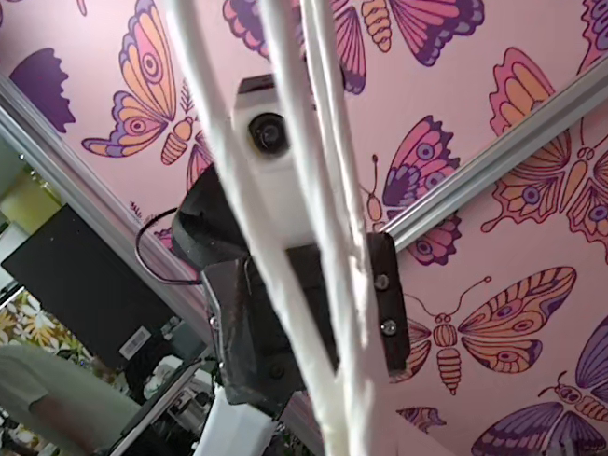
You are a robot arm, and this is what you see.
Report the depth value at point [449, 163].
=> 28.3 in
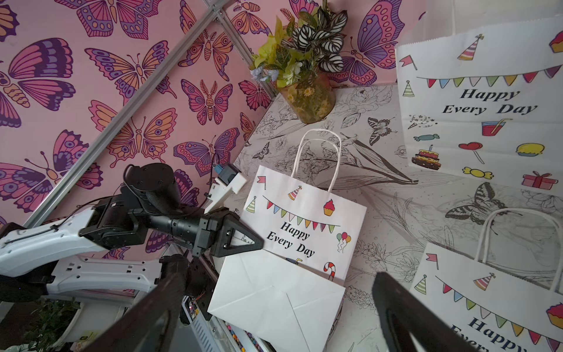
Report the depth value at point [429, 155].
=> 15.2 in
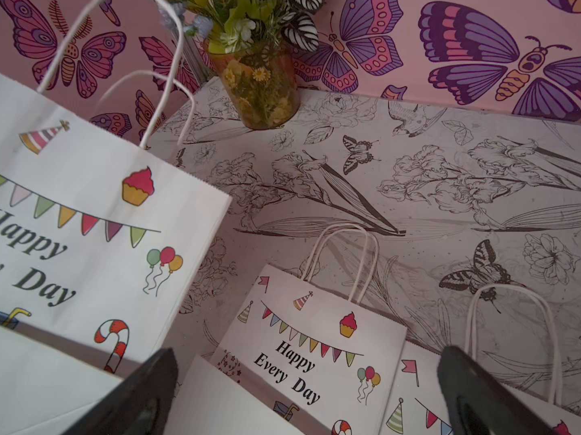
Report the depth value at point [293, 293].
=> 14.8 in
